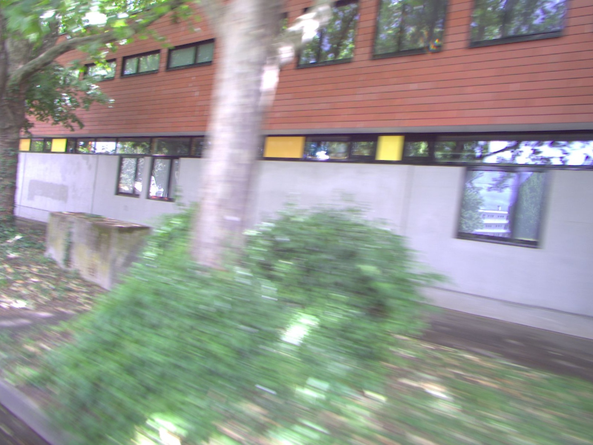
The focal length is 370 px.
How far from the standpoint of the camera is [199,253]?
3.23 m

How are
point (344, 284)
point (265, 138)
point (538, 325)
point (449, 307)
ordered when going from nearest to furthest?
point (265, 138), point (344, 284), point (538, 325), point (449, 307)

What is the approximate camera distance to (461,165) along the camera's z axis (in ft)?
27.0

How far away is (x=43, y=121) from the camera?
46.2 ft

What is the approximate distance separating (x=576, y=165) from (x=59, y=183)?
19.2 metres

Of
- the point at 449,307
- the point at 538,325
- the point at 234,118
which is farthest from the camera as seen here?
the point at 449,307

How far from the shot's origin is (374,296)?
3781 millimetres

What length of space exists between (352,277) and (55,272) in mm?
5367

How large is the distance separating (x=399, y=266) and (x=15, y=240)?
7470 millimetres

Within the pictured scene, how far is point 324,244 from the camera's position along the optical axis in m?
3.97

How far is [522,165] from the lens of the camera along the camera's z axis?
7.64 metres

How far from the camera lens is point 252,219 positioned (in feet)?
11.4

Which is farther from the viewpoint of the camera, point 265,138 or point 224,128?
point 265,138

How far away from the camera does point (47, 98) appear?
917 cm

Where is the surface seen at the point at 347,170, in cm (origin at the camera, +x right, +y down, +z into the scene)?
(132, -131, 955)

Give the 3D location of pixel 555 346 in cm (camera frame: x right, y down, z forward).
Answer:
(430, 199, 611)

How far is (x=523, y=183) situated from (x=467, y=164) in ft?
3.80

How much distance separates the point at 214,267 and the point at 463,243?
6.50 m

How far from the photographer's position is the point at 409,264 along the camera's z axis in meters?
3.65

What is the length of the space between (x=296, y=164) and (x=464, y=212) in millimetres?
4527

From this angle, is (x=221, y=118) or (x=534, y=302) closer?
(x=221, y=118)

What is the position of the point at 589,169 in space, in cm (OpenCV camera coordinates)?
(557, -97, 710)
